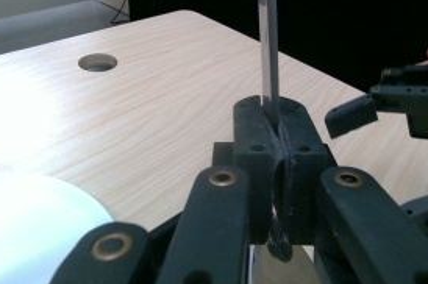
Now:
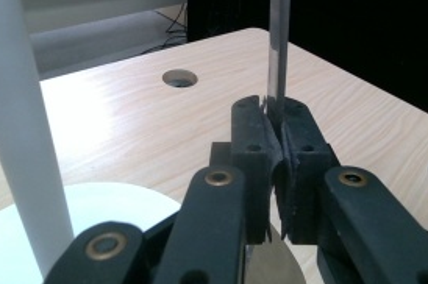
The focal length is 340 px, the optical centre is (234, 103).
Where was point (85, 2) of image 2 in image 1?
out of view
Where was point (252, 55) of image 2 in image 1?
[179, 37]
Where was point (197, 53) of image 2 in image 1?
[120, 37]
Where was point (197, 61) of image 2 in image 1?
[119, 45]
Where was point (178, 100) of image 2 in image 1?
[94, 84]
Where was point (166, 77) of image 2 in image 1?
[83, 61]
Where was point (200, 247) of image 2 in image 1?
on the gripper
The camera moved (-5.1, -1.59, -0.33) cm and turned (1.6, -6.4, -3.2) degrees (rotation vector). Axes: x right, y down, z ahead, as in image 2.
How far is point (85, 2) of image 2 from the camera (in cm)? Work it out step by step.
In image 1: out of view, so can't triangulate
Estimated depth ≈ 139.1 cm
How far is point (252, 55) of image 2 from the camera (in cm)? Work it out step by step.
In image 1: (179, 37)
Lens distortion: small
With the camera's turn undone = (179, 37) rotated by (-1.6, 6.4, 3.2) degrees = (221, 46)
Shift in x = 221 - 252 = -31 px
Pixels from centre = 221 - 234 = -13 px
Depth = (focal length × move right - pixels from centre × move ahead) / shift = (340 × (-5.1) - (-13) × (-0.33)) / (-31) = (-1734 - 4.29) / (-31) = -1738.29 / (-31) = 56.1 cm
